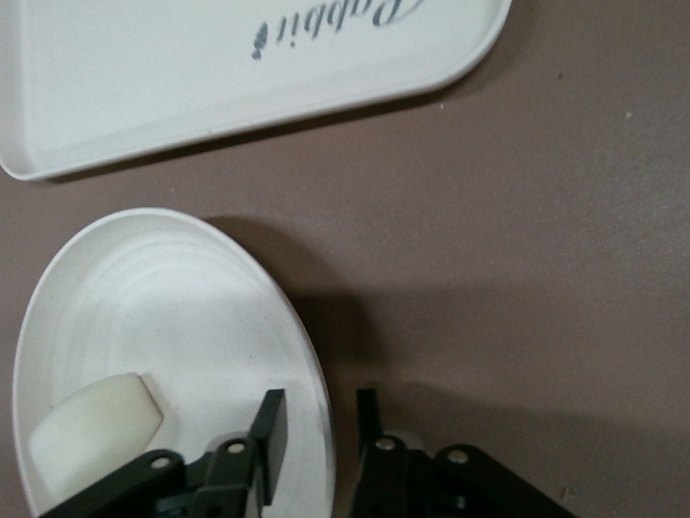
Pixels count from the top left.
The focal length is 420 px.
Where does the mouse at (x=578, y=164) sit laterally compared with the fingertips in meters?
I'd need a view that shows the mouse, and this one doesn't.
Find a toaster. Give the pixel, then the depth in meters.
I don't see the toaster anywhere in the frame.
